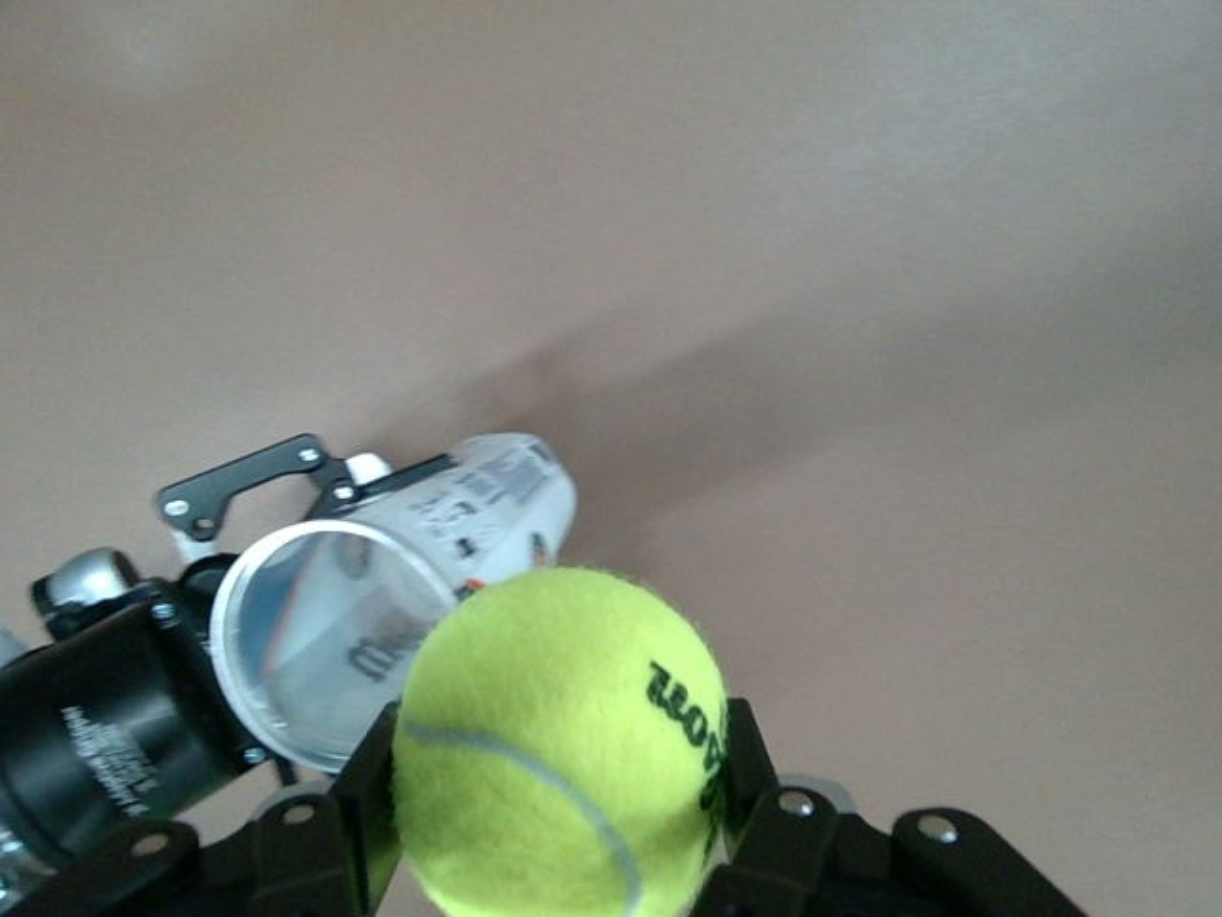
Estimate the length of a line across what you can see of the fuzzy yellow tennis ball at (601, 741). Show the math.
True size ≈ 5.8 cm
Edge pixels: (394, 741), (726, 741)
Apparent size = 726 - 394 = 332 px
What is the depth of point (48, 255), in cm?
42.0
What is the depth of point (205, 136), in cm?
39.6
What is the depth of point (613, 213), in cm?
38.1
